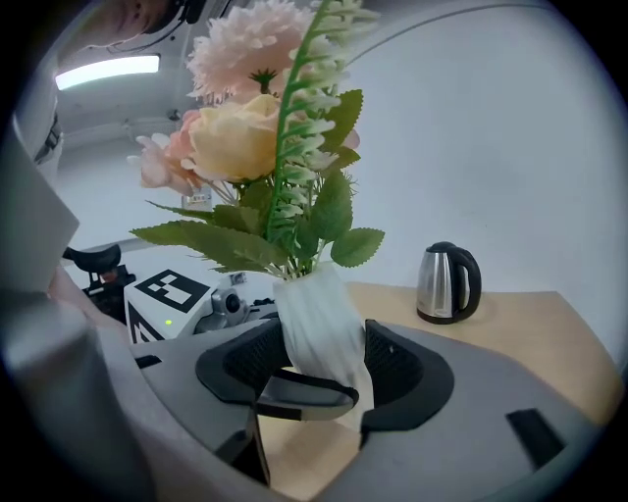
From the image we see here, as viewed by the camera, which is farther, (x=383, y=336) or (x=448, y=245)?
(x=448, y=245)

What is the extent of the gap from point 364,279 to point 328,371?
0.73 metres

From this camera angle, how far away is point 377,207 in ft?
2.15

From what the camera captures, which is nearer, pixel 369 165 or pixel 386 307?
pixel 386 307

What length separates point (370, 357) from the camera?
0.08 meters

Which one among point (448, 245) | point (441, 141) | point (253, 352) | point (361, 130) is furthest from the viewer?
point (361, 130)

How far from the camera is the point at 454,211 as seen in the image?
1.393 feet

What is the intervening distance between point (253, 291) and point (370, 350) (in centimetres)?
236.3

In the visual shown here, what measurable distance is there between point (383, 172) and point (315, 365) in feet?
2.39

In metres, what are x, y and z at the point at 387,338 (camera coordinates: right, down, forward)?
(0.034, 0.046, 0.066)

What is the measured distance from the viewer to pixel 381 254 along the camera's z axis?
0.68 m

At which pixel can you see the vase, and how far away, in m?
(323, 333), 0.087 m

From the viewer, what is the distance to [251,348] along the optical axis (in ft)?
0.20

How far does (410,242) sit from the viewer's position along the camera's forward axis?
569 mm

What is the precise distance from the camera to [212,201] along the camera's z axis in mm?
1895

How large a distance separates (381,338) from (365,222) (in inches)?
27.30

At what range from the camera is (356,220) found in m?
0.75

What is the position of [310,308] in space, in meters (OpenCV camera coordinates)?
(-0.006, 0.038, 0.091)
